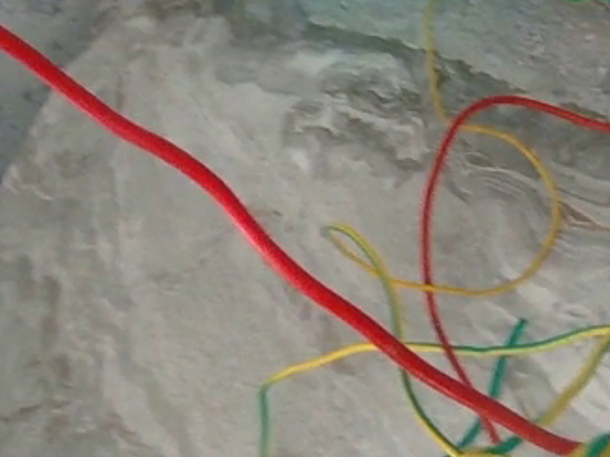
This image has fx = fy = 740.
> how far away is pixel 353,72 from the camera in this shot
393 millimetres.
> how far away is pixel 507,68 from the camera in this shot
330 millimetres.
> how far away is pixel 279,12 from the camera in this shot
459 millimetres.
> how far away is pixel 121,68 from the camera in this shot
559 millimetres.
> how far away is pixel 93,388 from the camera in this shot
427 millimetres.
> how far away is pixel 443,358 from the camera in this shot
294 millimetres.
